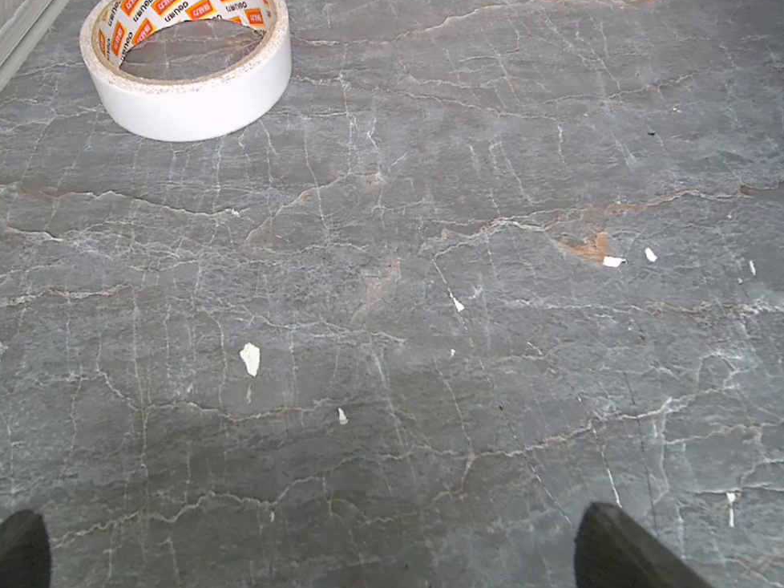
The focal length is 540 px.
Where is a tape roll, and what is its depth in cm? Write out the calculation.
Position in the image: (194, 110)
Edges: (84, 60), (289, 46)
Apparent span = sqrt((289 - 84)^2 + (60 - 46)^2) = 205 px
Real span: about 9.1 cm
Distance = focal length * real span / apparent span = 540 * 9.1 / 205 = 24.0 cm
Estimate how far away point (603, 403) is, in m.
0.167
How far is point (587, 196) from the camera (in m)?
0.213
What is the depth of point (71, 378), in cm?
17.8
